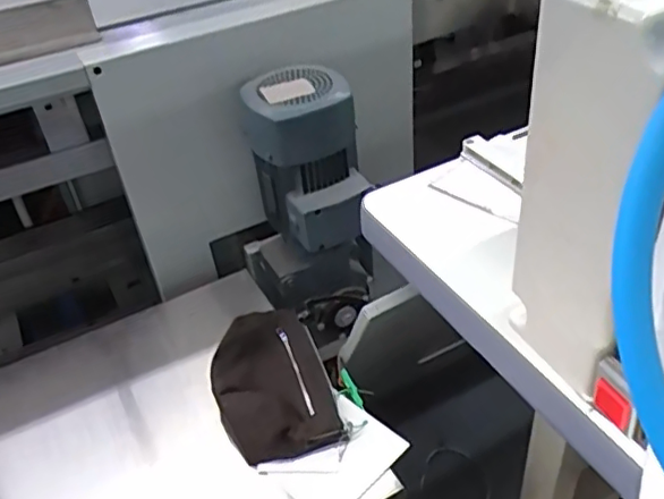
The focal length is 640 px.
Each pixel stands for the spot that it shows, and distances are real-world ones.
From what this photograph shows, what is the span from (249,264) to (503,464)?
0.636m

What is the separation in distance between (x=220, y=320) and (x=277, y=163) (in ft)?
0.843

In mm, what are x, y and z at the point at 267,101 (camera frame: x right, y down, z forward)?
(-88, -203, 885)

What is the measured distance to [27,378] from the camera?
3.049ft

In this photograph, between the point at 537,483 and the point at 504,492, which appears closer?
the point at 537,483

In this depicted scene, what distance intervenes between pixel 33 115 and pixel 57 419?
0.433 m

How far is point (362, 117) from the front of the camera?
1148 mm

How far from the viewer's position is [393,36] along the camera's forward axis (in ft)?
3.508

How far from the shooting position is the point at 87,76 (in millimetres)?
856

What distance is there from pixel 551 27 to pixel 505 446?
1.242m

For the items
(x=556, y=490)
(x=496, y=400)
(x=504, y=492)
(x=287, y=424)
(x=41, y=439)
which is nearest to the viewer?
(x=287, y=424)

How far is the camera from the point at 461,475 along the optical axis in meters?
1.240

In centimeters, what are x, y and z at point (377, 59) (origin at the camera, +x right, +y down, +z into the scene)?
(7.7, -31.7, 107.6)

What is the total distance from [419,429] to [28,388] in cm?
75.8

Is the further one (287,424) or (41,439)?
(41,439)

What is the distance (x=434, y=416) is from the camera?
4.405 feet

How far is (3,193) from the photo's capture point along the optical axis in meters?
0.930

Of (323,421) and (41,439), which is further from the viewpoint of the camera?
(41,439)

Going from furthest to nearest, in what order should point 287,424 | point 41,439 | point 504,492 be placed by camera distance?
point 504,492 → point 41,439 → point 287,424

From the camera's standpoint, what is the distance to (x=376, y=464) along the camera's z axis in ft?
2.442

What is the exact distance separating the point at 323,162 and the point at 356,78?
0.773ft

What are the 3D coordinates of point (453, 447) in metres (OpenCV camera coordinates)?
(0.248, 0.402, 1.311)

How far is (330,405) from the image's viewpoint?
0.798m
